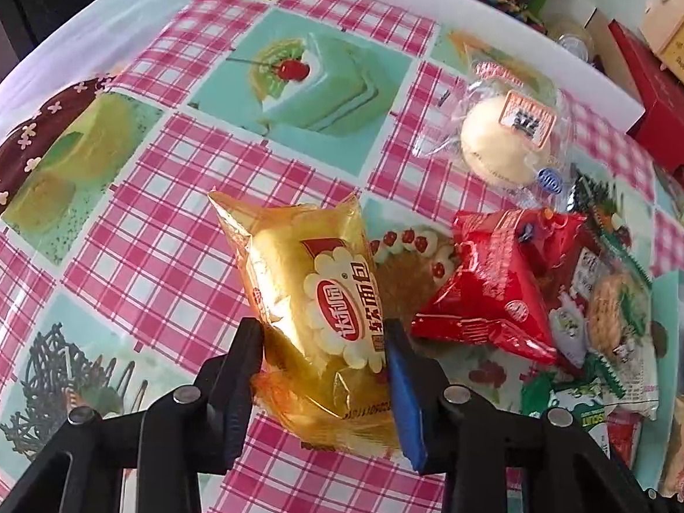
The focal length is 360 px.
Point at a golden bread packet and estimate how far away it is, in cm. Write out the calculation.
Pixel: (304, 260)
Edges: (264, 330), (380, 304)
Apparent size = √((380 − 264)² + (330 − 304)²) = 119 px
Physical size ≈ 3.8 cm
Distance from the camera = focal length × physical size ÷ apparent size = 360 × 3.8 ÷ 119 = 11.5 cm
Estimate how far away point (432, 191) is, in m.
0.20
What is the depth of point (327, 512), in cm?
12.5
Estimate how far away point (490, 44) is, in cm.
27.5
